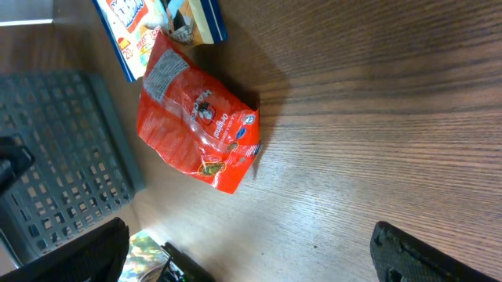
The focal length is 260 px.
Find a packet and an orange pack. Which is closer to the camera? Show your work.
Packet: pixel (135, 19), depth ≈ 27.3 cm
Orange pack: pixel (198, 124), depth ≈ 21.8 cm
Depths: 21.8 < 27.3
Closer to the camera: orange pack
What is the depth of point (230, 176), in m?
0.25
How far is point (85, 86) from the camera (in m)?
0.58
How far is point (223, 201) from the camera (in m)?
0.34
